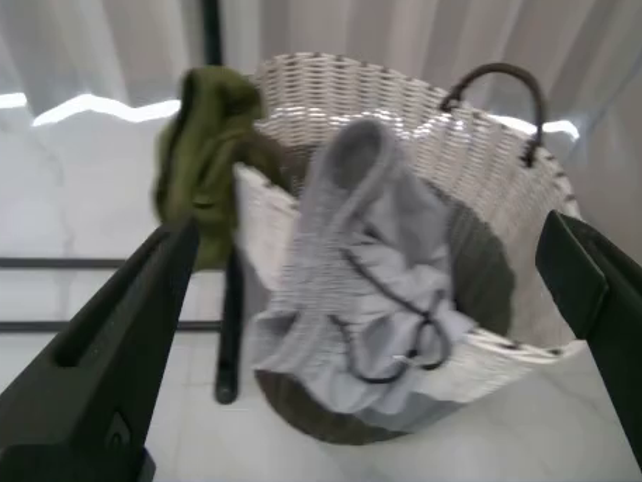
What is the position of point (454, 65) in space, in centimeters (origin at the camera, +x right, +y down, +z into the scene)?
(36.2, -47.5, 120.8)

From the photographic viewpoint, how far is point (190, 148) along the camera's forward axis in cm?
43.0

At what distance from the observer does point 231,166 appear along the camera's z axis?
1.441ft

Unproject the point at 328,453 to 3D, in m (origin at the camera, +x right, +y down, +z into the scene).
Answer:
(0.012, 0.335, 0.716)

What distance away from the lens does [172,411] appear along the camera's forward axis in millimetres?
736

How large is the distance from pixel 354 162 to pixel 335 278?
0.306 feet

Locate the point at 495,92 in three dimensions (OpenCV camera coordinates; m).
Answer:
(0.496, -0.423, 1.264)

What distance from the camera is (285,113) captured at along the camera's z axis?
2.216 feet

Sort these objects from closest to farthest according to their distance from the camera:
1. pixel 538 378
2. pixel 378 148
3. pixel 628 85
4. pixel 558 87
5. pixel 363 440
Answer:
pixel 378 148, pixel 363 440, pixel 538 378, pixel 628 85, pixel 558 87

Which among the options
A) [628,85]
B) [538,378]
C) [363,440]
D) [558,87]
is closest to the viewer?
[363,440]

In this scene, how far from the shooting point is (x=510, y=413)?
0.782 m

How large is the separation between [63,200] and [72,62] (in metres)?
0.418

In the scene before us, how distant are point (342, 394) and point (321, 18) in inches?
39.11

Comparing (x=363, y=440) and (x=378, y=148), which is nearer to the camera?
(x=378, y=148)

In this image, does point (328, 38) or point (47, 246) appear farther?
point (328, 38)

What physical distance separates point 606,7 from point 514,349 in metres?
1.177

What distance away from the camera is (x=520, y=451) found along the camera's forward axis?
740 mm

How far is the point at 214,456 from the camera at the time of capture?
0.696 m

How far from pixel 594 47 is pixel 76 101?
4.655 feet

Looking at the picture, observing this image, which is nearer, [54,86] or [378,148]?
[378,148]

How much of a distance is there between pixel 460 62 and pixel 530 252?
2.737 ft

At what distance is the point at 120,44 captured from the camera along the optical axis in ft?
3.762

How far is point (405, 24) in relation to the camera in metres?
1.140
